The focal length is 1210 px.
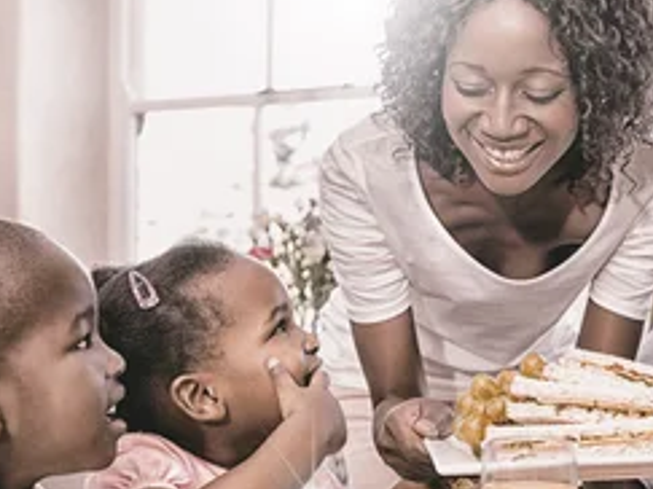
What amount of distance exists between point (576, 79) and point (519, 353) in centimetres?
59

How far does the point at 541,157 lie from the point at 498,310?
37 cm

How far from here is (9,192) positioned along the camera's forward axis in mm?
3767

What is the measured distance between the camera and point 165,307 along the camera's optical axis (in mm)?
1653

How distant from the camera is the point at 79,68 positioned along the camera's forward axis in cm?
376

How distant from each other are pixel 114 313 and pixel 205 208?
195 centimetres

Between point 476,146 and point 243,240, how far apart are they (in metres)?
1.52

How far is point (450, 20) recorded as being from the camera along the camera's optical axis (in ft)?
6.80

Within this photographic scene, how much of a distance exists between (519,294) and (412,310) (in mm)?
213

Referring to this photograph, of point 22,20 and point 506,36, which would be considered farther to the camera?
point 22,20

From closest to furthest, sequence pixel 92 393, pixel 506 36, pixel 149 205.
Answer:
pixel 92 393, pixel 506 36, pixel 149 205

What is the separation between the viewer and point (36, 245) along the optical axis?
1.34 metres

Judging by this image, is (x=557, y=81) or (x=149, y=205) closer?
(x=557, y=81)

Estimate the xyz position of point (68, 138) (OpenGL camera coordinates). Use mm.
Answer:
(-752, 308, -3775)

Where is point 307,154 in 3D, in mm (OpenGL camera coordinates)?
(-47, 245, -3399)

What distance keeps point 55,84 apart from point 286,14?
0.75 metres

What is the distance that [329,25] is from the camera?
335cm

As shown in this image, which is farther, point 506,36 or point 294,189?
point 294,189

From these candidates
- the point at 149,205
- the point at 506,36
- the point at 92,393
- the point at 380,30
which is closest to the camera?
the point at 92,393

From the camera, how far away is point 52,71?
3.73 metres

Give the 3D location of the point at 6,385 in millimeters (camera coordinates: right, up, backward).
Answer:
(-325, -147, -1297)

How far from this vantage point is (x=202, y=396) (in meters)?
1.63

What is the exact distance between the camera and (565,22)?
79.0 inches
